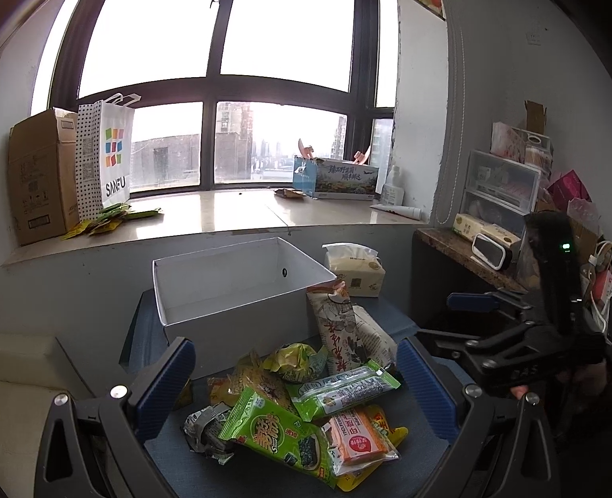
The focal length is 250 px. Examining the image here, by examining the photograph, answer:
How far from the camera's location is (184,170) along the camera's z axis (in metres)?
0.943

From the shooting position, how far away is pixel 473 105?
26.17 inches

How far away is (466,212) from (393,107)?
22.06 inches

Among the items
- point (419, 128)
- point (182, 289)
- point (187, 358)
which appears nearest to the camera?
point (187, 358)

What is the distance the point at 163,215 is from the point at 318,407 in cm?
64.6

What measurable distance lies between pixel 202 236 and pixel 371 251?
0.383m

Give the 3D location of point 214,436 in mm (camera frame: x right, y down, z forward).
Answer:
(-98, 199, 191)

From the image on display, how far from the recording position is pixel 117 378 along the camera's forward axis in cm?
54.6

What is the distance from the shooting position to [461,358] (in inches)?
4.77

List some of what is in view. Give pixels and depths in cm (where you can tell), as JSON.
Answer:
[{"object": "blue-covered table", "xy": [262, 482]}, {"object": "cardboard box", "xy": [40, 195]}, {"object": "empty white box", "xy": [239, 299]}, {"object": "tall beige bag", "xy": [334, 331], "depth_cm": 36.0}, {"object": "green-edged bar pack", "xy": [342, 390], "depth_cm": 28.7}, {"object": "orange packet", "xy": [356, 438], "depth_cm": 21.7}]

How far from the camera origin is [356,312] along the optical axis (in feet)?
1.437

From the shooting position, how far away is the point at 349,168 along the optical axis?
3.115 ft

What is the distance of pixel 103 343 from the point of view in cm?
48.9

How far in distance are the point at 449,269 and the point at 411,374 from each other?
111.4 cm

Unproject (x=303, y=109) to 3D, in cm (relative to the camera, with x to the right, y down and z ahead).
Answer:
(-0.8, -67.1, 103.9)

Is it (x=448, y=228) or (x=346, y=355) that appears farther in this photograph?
(x=448, y=228)

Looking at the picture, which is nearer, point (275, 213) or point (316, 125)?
point (275, 213)

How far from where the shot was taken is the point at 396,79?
35.99 inches
